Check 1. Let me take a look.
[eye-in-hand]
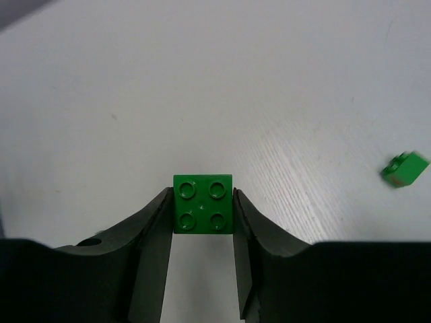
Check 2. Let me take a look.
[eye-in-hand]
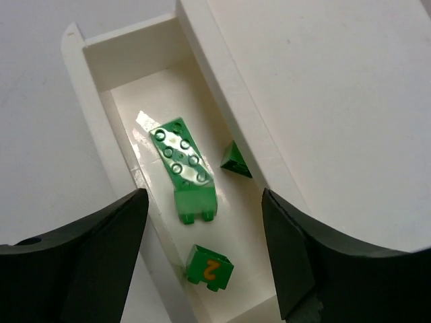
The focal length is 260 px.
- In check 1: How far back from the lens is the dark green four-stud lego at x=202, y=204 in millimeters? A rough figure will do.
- 135 mm
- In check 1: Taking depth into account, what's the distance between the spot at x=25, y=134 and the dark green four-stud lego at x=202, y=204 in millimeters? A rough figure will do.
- 392 mm
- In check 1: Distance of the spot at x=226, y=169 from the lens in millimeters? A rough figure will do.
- 333 mm
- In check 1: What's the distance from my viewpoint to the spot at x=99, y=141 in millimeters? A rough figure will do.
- 373 mm
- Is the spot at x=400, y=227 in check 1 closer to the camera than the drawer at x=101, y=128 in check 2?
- no
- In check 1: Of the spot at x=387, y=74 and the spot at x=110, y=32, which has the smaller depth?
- the spot at x=387, y=74
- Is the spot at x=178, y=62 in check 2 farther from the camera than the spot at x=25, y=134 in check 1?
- no
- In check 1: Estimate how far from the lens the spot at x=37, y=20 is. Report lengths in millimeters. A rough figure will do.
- 441 mm
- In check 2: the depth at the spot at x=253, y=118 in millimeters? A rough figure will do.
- 157 mm
